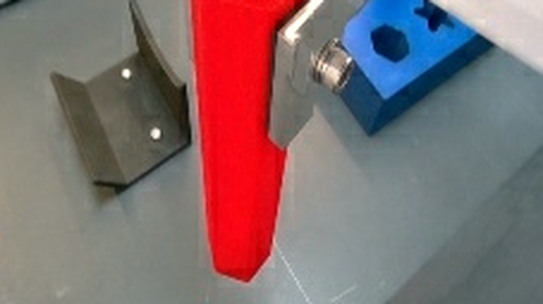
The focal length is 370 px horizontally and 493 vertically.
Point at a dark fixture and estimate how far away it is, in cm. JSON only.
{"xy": [123, 123], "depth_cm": 40.9}
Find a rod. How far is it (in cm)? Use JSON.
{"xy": [238, 137], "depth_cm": 14.1}
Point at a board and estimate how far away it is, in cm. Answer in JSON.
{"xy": [391, 84], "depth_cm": 37.7}
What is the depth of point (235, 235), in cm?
18.5
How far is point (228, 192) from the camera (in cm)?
16.4
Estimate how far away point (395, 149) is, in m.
0.406
